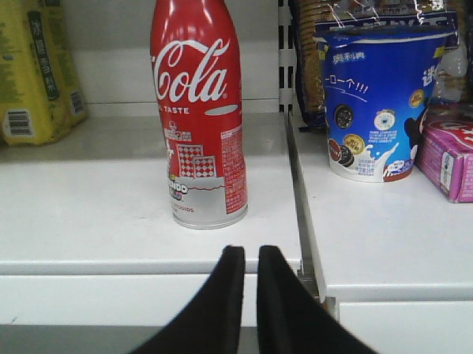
Query: What planar nudge makes the fingers point straight at the blue cup @ (371, 102) in m? Roughly is fine. Format: JSON Positive means left and down.
Result: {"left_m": -0.08, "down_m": -0.02}
Query: Could you work out how far sideways the hand has to go to line up with the pink box @ (466, 154) in m? Roughly is fine. Format: JSON Count left as positive.
Result: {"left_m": -0.14}
Query: If we only count the gripper's forward direction, how far is the blue cup @ (371, 102) from the fingertips in m? Roughly is fine. Format: JSON
Result: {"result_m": 0.17}
